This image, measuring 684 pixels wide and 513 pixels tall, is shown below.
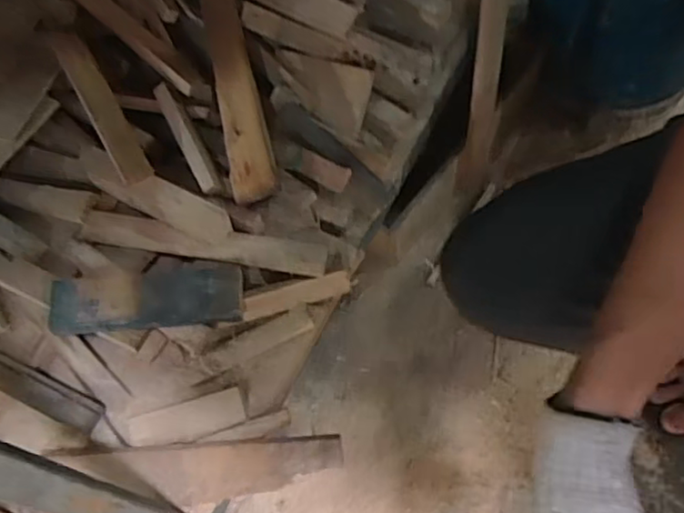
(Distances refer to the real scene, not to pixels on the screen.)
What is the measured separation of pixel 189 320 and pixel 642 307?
0.386m

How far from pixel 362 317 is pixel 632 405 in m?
0.488

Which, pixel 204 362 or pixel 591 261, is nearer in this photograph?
pixel 591 261

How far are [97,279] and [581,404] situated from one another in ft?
1.462

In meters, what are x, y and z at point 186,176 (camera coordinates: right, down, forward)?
(-0.164, -0.085, 0.678)

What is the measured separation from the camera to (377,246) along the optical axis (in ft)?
2.787

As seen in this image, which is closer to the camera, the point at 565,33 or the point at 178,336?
the point at 178,336

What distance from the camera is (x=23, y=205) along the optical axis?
663 mm

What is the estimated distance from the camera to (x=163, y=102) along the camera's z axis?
0.668m

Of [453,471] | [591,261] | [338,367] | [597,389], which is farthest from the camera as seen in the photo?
[338,367]

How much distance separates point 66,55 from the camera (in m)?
0.625

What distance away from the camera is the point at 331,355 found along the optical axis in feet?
2.642

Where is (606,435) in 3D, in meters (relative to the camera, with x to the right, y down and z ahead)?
(0.142, 0.096, 0.343)

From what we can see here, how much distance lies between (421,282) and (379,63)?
0.921 ft

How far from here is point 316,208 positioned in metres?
0.671

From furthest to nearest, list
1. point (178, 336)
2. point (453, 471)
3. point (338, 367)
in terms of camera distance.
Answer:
1. point (338, 367)
2. point (453, 471)
3. point (178, 336)

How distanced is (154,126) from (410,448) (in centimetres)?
45.6

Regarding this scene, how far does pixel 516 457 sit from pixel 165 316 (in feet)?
1.359

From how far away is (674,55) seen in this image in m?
0.789

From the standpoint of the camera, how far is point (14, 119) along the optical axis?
1.989ft

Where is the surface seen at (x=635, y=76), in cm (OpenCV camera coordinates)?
(37.2, -22.8, 81.1)

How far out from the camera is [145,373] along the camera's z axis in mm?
604

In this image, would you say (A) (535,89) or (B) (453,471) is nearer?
(B) (453,471)
